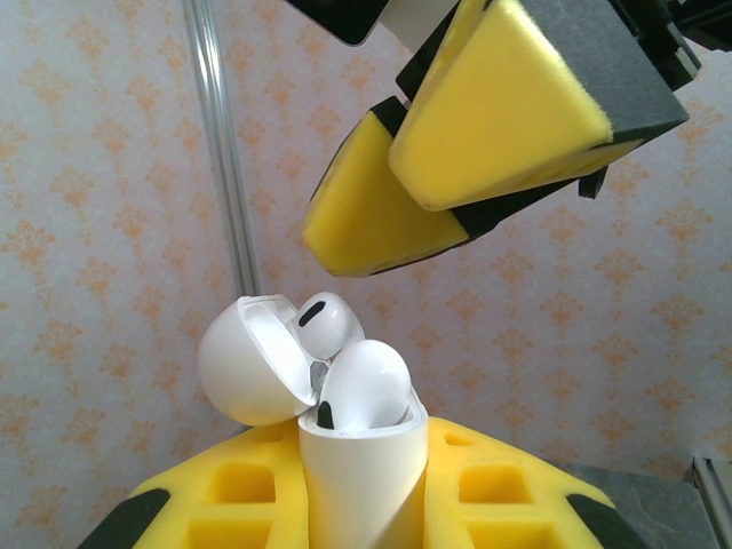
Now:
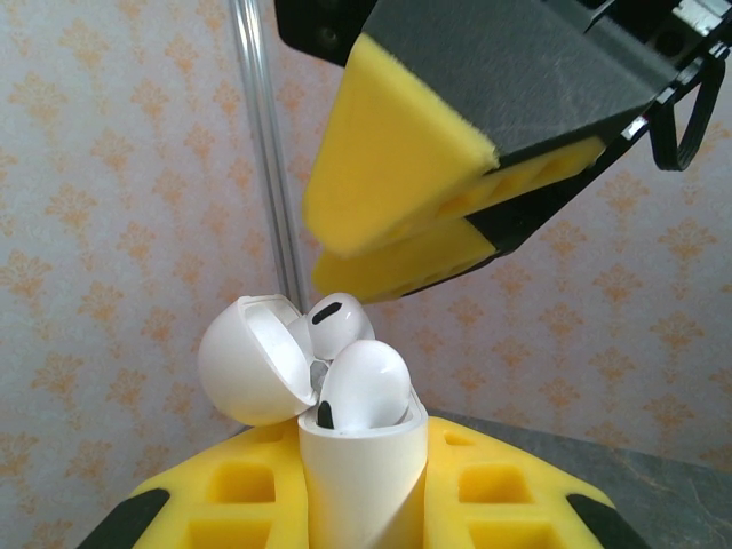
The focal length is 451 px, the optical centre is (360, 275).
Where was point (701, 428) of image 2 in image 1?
[641, 439]
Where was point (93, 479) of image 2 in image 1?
[45, 530]
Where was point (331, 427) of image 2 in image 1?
on the gripper
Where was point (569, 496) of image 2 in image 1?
on the gripper
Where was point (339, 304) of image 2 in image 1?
moved
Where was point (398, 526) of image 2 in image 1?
on the gripper
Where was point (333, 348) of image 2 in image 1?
moved
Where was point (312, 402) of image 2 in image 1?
on the gripper
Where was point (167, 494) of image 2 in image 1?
on the gripper
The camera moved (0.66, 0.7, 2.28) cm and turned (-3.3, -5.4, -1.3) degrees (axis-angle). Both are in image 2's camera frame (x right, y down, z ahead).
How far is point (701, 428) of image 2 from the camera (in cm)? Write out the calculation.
Same point in image 1: (641, 439)
Lens distortion: small
With the camera's turn undone = (641, 439) rotated by (3.3, 5.4, 1.3) degrees = (693, 427)
Parallax in x = 693 − 701 = -8 px, too small to triangulate
Estimated depth ≈ 60.7 cm
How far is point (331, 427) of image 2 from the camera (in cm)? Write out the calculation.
Same point in image 1: it moves with the camera, so can't triangulate
Estimated depth ≈ 6.7 cm
